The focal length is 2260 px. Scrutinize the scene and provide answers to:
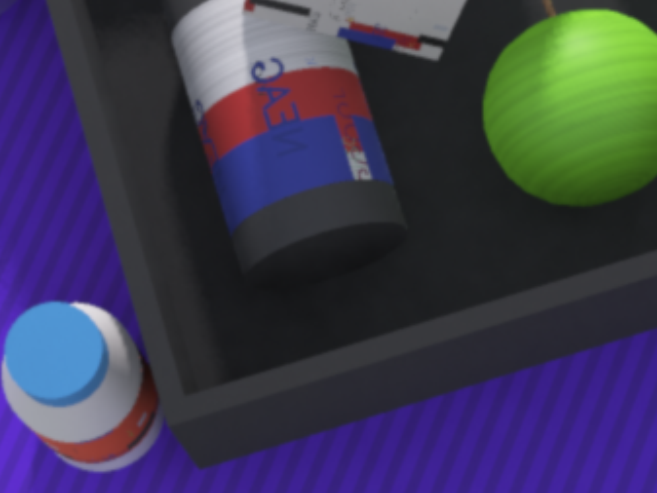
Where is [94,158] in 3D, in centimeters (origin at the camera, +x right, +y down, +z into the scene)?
(-7.4, -2.8, 71.1)

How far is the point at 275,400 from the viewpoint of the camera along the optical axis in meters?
0.69

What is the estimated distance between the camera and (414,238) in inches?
30.36

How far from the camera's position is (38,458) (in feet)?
2.51

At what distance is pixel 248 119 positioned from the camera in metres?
0.73

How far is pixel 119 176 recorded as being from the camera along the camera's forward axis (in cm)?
70.9

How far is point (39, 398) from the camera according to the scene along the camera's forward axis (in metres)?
0.68

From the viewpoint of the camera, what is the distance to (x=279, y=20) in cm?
73.4

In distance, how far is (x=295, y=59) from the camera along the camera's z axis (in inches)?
28.88

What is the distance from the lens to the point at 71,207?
789 millimetres
